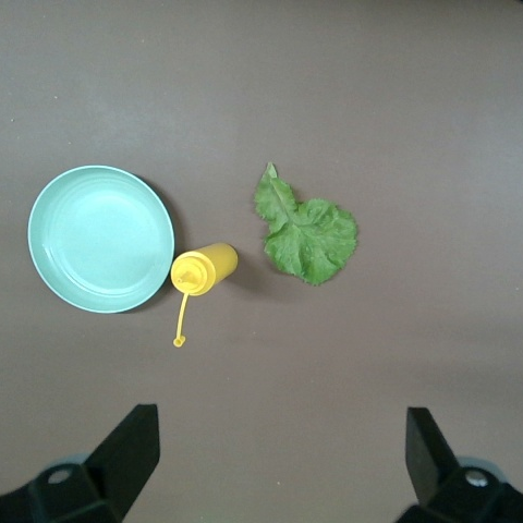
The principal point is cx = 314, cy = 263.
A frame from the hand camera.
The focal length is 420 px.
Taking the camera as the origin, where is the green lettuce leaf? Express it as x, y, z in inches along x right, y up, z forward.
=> (-0.2, 1.1, 22.3)
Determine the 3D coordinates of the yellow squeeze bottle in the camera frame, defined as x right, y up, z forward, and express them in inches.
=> (-4.5, -0.2, 17.2)
